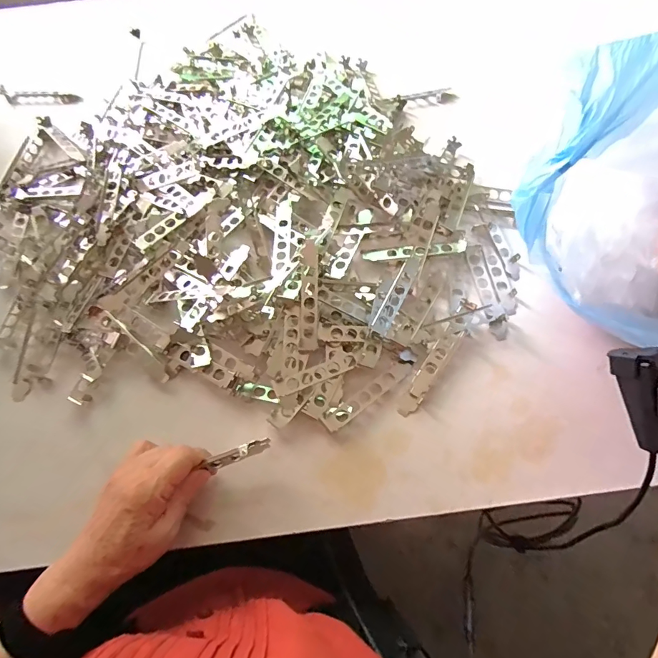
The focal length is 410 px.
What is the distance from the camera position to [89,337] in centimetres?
46.0

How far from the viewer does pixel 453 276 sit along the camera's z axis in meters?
0.491

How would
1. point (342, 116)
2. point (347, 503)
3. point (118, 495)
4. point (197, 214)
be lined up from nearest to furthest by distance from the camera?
point (118, 495) → point (347, 503) → point (197, 214) → point (342, 116)

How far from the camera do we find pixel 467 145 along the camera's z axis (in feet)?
1.843

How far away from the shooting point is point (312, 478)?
1.326 feet

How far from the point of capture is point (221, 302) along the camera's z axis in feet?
1.457

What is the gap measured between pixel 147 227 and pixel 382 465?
391 millimetres

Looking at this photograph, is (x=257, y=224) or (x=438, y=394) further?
(x=257, y=224)

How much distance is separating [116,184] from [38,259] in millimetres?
135

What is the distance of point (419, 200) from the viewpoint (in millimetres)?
516

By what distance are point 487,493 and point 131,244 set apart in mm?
487

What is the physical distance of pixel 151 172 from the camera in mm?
526

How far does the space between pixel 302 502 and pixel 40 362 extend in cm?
32.5

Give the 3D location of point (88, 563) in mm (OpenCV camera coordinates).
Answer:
(-187, 182, 317)

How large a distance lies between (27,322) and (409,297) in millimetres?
447

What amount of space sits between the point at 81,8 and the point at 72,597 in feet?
2.869

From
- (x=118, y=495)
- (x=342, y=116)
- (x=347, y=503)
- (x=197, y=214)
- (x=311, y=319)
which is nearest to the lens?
(x=118, y=495)

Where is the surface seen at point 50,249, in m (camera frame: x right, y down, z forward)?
(-0.351, -0.100, 0.513)

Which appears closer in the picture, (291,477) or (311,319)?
(291,477)

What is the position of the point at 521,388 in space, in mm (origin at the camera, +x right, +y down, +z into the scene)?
(201, 62, 426)

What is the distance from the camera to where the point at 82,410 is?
43.6 cm

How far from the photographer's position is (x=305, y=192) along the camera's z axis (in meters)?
0.511
